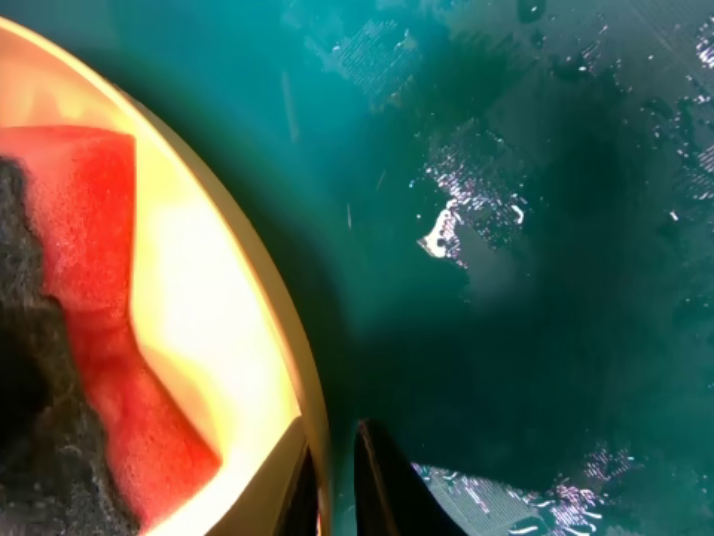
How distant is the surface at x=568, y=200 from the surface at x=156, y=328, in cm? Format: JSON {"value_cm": 8.6}
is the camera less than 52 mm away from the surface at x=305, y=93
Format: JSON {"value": false}
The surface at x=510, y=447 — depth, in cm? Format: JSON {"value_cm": 9.1}
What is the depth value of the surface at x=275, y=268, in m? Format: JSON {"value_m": 0.098}
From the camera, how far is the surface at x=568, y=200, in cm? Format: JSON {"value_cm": 7.8}
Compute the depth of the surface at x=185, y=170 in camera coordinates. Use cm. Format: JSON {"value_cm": 9.4}
